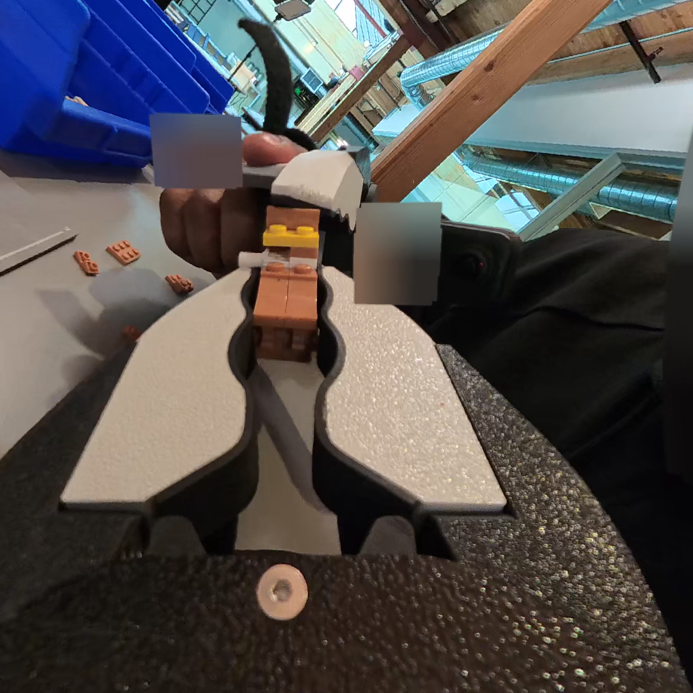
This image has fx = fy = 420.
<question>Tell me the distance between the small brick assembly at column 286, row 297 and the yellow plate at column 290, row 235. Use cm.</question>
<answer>2.2</answer>
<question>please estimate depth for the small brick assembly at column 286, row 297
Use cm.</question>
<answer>10.9</answer>
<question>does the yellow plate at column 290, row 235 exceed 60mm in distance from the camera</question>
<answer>Yes.</answer>
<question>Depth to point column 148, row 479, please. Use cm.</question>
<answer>6.4</answer>
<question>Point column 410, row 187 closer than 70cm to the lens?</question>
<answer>No.</answer>
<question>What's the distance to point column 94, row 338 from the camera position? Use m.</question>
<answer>0.194</answer>
